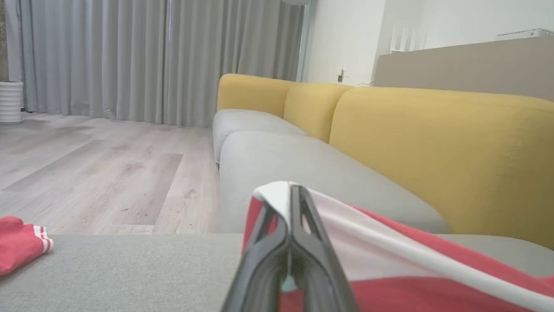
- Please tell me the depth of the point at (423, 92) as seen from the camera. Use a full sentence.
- The z-distance from the camera to the point at (423, 92) is 1.10 m.
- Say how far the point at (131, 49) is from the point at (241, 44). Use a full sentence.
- The direct distance between the point at (131, 49) and the point at (241, 44) works out to 1.22 m.
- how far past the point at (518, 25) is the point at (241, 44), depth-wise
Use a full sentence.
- The additional distance from the camera to the point at (241, 44), beyond the point at (518, 25), is 2.34 m.
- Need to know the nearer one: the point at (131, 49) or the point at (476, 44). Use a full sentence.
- In this photo, of the point at (131, 49) and the point at (476, 44), the one closer to the camera is the point at (476, 44).
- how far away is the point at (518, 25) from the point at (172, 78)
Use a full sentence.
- Going straight from the point at (172, 78) to the point at (518, 25) covers 3.22 m.
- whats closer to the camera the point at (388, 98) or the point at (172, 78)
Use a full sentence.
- When the point at (388, 98) and the point at (172, 78) are compared by distance to the camera, the closer is the point at (388, 98).
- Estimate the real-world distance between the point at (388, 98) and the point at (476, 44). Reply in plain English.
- Straight-line distance, the point at (388, 98) to the point at (476, 44): 0.40 m.
